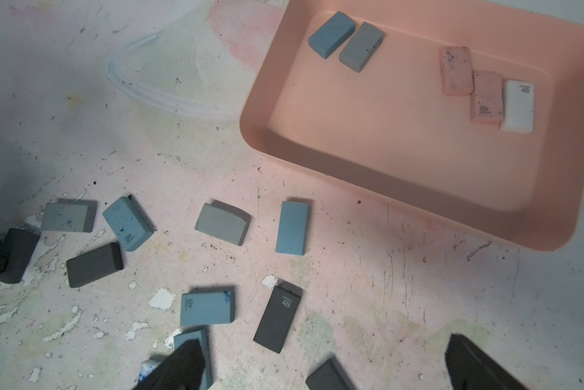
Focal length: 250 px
Input: Suppose a bug flipped the camera feed horizontally. Would the white eraser @ (519, 93) then show up to the left or right of the blue eraser @ (336, 30)? Format: JSON
Output: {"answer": "left"}
Input: If a spotlight sweeping sideways lit the blue eraser @ (336, 30) first and then the pink eraser @ (456, 68), which way was it moving, left or right? Format: JSON
Output: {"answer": "right"}
Input: Would someone who claims the white eraser @ (519, 93) lies right of the image centre be mistaken? Format: JSON
Output: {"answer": "no"}
